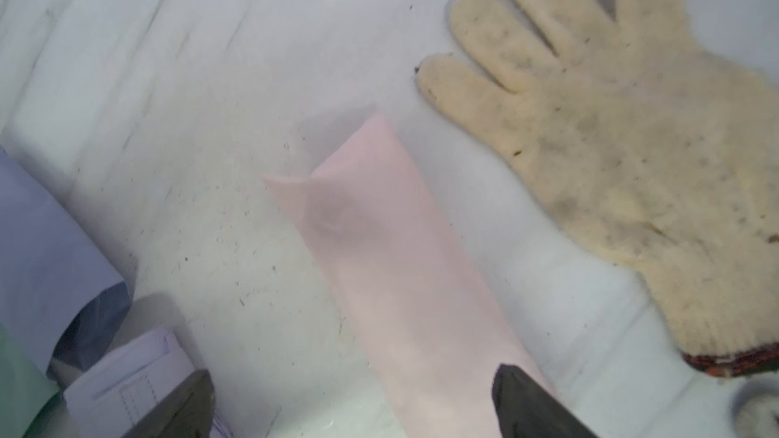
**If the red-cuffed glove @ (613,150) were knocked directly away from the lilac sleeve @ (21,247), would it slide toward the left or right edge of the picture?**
Right.

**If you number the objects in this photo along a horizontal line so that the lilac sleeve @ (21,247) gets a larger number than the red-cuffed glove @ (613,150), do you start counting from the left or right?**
Right.

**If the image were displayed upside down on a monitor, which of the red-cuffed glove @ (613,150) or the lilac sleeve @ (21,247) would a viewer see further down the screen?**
The red-cuffed glove.

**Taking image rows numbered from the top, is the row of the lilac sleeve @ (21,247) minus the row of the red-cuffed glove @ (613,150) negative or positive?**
Positive.

